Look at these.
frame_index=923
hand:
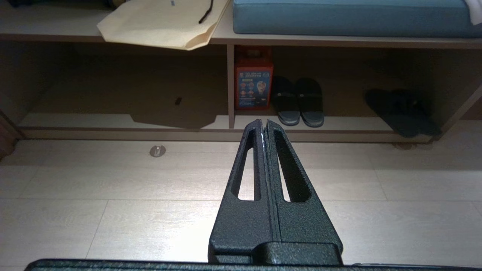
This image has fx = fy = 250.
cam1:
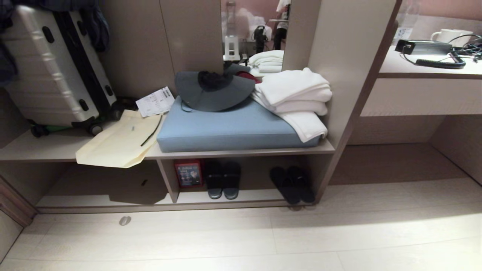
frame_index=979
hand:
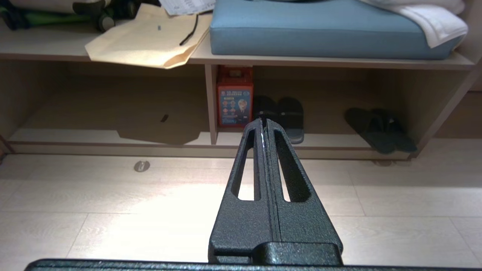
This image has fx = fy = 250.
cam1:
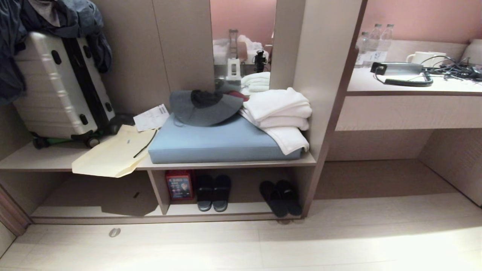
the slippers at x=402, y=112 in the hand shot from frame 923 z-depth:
94.8cm.
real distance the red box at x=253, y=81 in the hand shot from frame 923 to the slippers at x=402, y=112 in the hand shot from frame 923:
59.7cm.
